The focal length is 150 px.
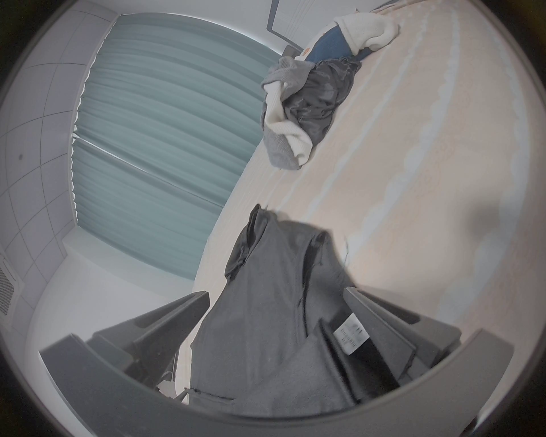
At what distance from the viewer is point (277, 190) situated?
297 millimetres

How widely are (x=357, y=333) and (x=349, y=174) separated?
0.141 metres

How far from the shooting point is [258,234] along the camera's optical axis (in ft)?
0.885

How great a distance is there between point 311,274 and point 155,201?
2014mm

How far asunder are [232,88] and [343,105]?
148.6 cm

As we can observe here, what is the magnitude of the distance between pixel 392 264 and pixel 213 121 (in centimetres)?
165.9

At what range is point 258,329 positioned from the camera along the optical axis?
15.5 centimetres

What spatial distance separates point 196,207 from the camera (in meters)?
1.642

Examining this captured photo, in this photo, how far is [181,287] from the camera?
6.850 ft

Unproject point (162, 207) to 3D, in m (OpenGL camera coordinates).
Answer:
(-1.358, 0.141, -1.550)

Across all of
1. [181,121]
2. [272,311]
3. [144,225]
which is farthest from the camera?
[144,225]

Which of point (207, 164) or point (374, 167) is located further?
point (207, 164)

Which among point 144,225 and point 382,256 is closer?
point 382,256

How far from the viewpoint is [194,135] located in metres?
1.259

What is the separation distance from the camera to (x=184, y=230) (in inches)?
69.45

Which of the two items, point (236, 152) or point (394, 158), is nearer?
point (394, 158)

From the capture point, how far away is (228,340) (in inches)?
8.15

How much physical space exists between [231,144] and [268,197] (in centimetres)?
133.0

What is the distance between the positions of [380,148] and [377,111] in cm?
6.6

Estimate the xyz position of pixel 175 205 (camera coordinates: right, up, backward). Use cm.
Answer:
(-117.3, 15.5, -157.6)

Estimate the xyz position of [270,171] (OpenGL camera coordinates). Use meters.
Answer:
(-0.005, 0.131, -0.399)

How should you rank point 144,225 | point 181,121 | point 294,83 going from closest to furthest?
point 294,83 < point 181,121 < point 144,225

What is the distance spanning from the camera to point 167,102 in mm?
1018
